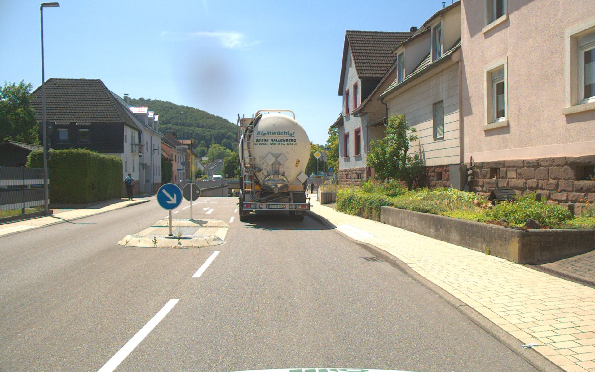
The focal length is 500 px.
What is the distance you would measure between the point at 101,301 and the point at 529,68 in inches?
461

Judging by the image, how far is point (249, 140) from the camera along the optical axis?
657 inches

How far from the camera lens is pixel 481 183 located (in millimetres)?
15755

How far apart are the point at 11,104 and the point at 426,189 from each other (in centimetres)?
3081

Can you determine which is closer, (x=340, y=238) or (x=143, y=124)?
(x=340, y=238)

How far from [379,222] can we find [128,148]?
40989 mm

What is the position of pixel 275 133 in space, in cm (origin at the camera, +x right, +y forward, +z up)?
(-90, 1674, 159)

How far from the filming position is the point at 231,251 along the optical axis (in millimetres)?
10739

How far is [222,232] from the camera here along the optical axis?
48.3 feet

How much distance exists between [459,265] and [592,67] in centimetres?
620

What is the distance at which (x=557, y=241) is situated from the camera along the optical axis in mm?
8468

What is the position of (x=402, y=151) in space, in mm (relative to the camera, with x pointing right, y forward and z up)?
(4670, 23368, 1407)

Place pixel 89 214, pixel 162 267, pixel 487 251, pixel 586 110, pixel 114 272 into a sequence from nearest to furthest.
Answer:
1. pixel 114 272
2. pixel 162 267
3. pixel 487 251
4. pixel 586 110
5. pixel 89 214

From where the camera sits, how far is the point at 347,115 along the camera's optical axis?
35380mm

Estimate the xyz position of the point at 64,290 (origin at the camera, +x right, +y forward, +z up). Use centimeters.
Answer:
(-324, 683, -140)

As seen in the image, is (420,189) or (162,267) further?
(420,189)

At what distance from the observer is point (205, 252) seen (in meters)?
10.6

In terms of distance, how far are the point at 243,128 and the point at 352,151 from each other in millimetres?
16124

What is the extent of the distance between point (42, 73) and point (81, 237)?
10.1 meters

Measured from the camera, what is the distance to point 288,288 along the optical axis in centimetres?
712

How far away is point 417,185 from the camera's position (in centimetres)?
2149

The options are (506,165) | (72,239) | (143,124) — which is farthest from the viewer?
(143,124)

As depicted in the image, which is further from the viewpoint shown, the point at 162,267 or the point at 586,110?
the point at 586,110
